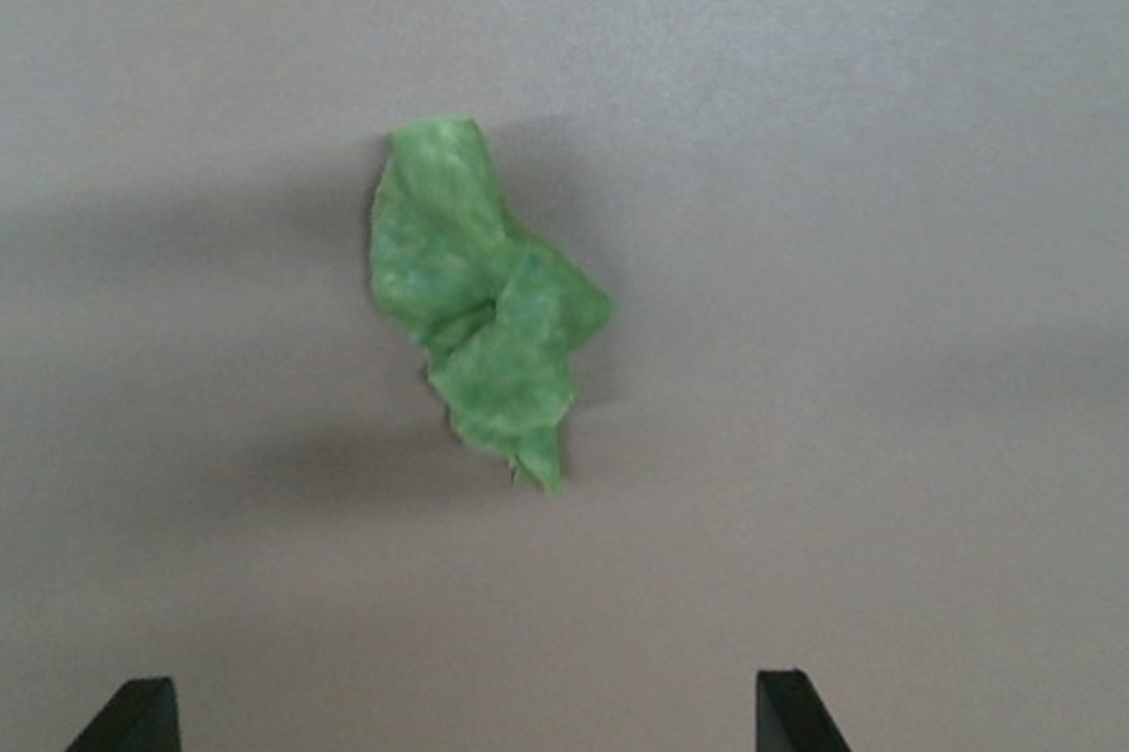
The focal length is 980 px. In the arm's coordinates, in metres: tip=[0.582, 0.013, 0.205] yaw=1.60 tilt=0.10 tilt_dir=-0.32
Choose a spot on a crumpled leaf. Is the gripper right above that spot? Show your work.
Crumpled leaf: at (482, 297)
Spot straight below the gripper: (517, 383)
Offset right in the image: about -0.013 m
Offset up in the image: about 0.030 m
Image right, in the arm's axes = (cos(yaw), sin(yaw)) = (cos(1.60), sin(1.60)) = (-0.029, 1.000)
Image up, in the arm's axes = (-sin(yaw), cos(yaw)) = (-1.000, -0.029)
Move = offset right * image right + offset up * image up = -0.013 * (-0.029, 1.000) + 0.030 * (-1.000, -0.029) = (-0.030, -0.014) m
Goal = tip + move = (0.582, 0.013) + (-0.030, -0.014) = (0.552, -0.001) m
Length of the move = sqrt((-0.030)^2 + (-0.014)^2) = 0.033 m
Lined up (within 0.02 m)? 0.033 >= 0.02, so no
